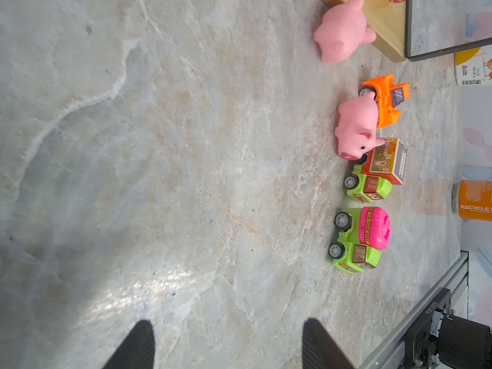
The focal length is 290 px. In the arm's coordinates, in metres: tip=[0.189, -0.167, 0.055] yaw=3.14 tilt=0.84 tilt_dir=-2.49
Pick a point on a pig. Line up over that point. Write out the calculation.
Pig: pixel (343, 31)
Where the gripper would land: (153, 290)
Gap right in the picture ≈ 0.126 m
Gap up in the picture ≈ 0.135 m
Picture right, in the arm's axes = (cos(yaw), sin(yaw)) = (cos(3.14), sin(3.14)) = (-1.000, 0.002)
Picture up, in the arm's axes = (-sin(yaw), cos(yaw)) = (-0.002, -1.000)
Move = gap right × picture right + gap up × picture up = 0.126 × (-1.000, 0.002) + 0.135 × (-0.002, -1.000) = (-0.126, -0.135) m
Goal = tip + move = (0.189, -0.167) + (-0.126, -0.135) = (0.063, -0.302) m
Length of the move = √((-0.126)² + (-0.135)²) = 0.185 m
Lined up before moving (within 0.02 m)? 0.185 ≥ 0.02, so no
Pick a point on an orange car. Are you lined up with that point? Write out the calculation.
Orange car: pixel (389, 93)
Where the gripper would land: (153, 290)
Gap right in the picture ≈ 0.211 m
Gap up in the picture ≈ 0.110 m
Picture right, in the arm's axes = (cos(yaw), sin(yaw)) = (cos(3.14), sin(3.14)) = (-1.000, 0.002)
Picture up, in the arm's axes = (-sin(yaw), cos(yaw)) = (-0.002, -1.000)
Move = gap right × picture right + gap up × picture up = 0.211 × (-1.000, 0.002) + 0.110 × (-0.002, -1.000) = (-0.211, -0.110) m
Goal = tip + move = (0.189, -0.167) + (-0.211, -0.110) = (-0.022, -0.277) m
Length of the move = √((-0.211)² + (-0.110)²) = 0.238 m
Lined up (within 0.02 m)? 0.238 ≥ 0.02, so no
